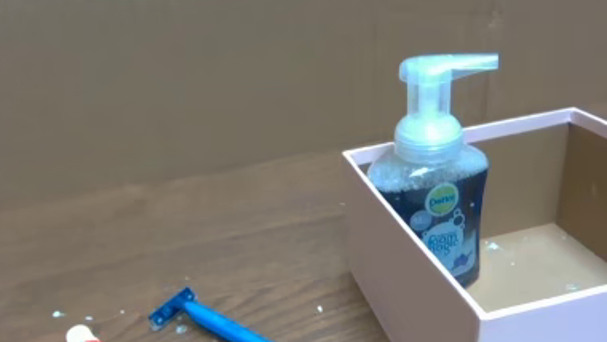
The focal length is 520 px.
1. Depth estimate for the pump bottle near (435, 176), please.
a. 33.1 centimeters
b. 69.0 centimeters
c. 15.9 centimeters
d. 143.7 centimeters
a. 33.1 centimeters
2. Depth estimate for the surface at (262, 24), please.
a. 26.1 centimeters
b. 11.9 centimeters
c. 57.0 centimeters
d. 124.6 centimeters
c. 57.0 centimeters
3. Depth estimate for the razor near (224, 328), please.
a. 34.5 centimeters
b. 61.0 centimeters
a. 34.5 centimeters
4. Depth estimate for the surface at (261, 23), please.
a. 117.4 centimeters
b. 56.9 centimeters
b. 56.9 centimeters
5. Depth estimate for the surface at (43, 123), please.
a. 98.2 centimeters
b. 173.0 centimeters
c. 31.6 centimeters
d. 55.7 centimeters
d. 55.7 centimeters
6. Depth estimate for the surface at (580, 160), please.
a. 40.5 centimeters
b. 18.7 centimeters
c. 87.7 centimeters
a. 40.5 centimeters
